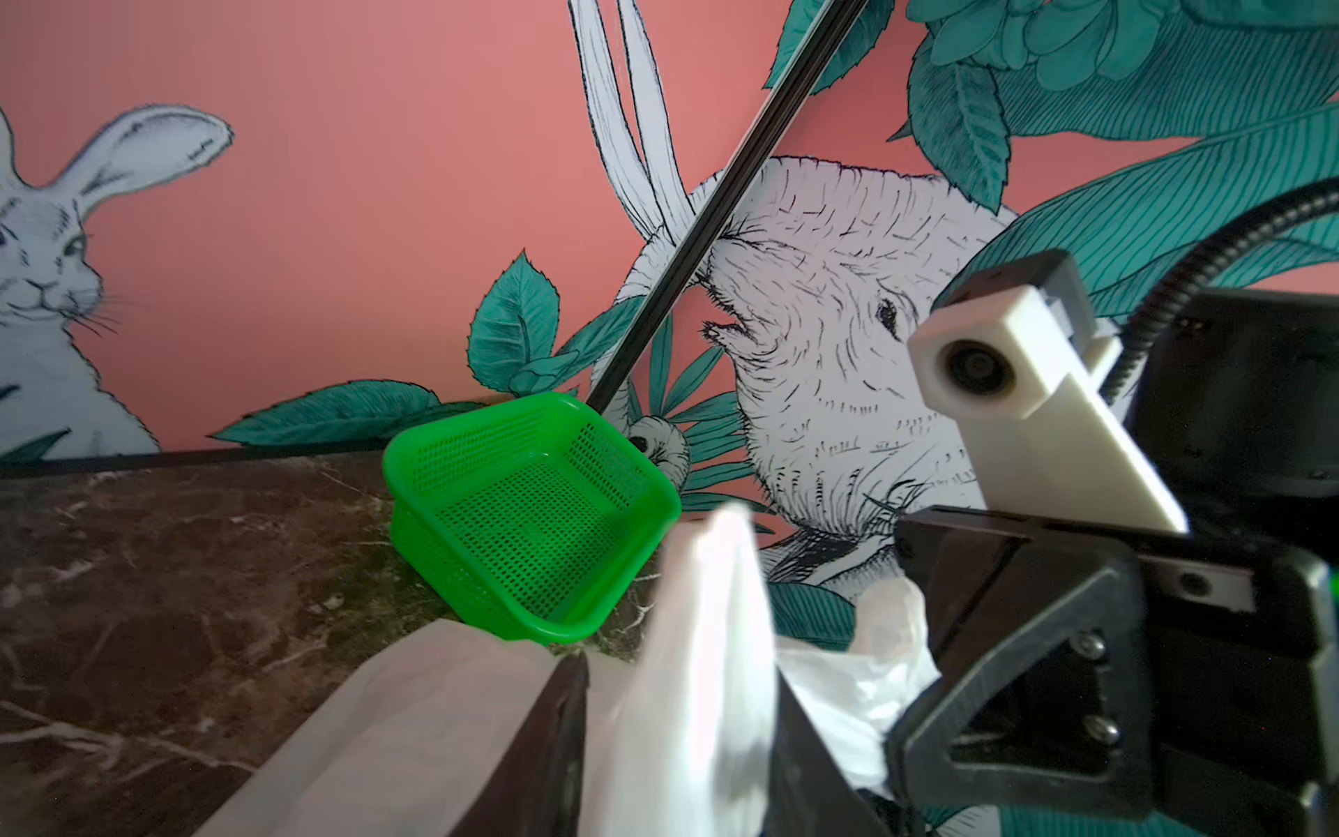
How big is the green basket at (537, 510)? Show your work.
True span: about 26.8 cm
Edges: (431, 423), (619, 598)
Span in pixels = sqrt((619 - 431)^2 + (598 - 423)^2) = 257 px
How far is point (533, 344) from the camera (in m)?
0.718
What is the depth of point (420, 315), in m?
0.556
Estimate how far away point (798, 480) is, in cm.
73.4
